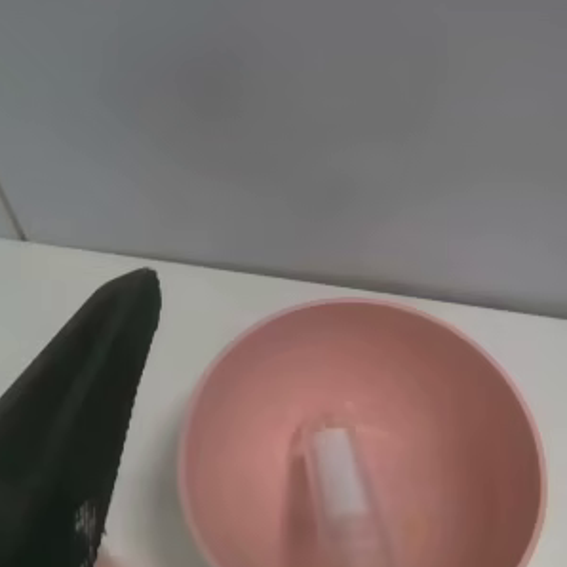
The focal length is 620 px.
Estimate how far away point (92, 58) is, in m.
0.273
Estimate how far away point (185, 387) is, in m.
0.341
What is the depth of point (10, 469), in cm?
7.7
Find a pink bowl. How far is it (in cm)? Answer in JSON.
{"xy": [356, 358], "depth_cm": 30.9}
